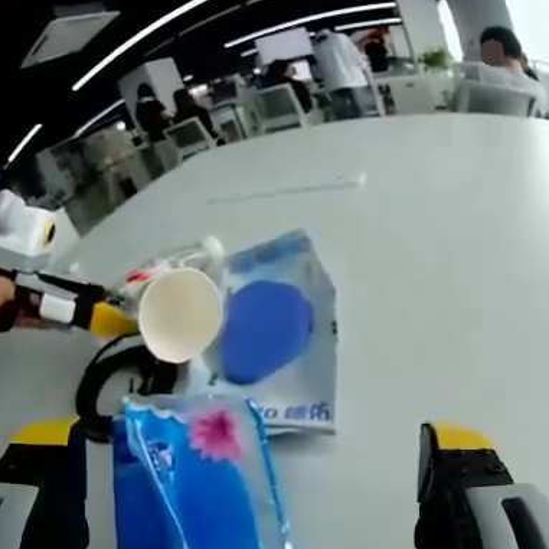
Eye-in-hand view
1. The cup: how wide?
2.7 in
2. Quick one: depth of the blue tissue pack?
5.0 in
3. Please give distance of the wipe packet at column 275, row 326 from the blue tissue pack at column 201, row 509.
6.1 in
